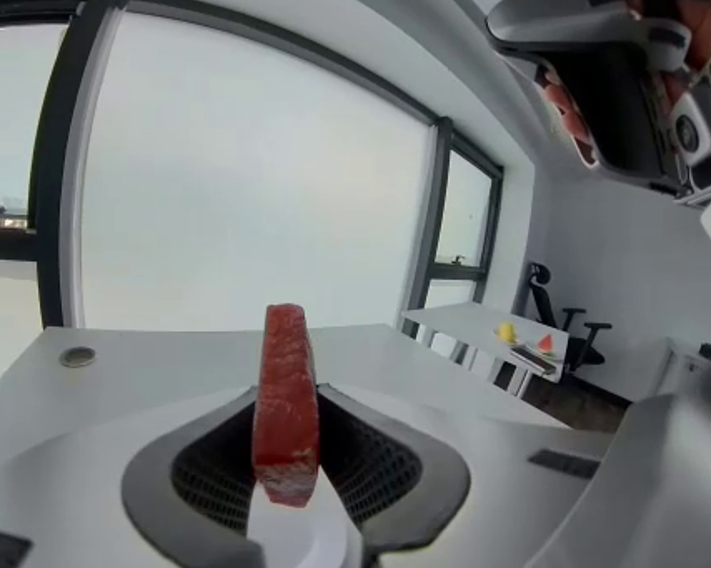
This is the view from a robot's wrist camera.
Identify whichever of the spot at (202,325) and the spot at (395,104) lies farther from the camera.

the spot at (395,104)

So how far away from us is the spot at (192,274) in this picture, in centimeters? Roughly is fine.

~72cm

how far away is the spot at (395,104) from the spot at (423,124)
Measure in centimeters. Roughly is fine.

~25cm

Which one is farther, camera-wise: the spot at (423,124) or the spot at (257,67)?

the spot at (423,124)

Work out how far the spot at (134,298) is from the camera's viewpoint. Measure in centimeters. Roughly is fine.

~61cm

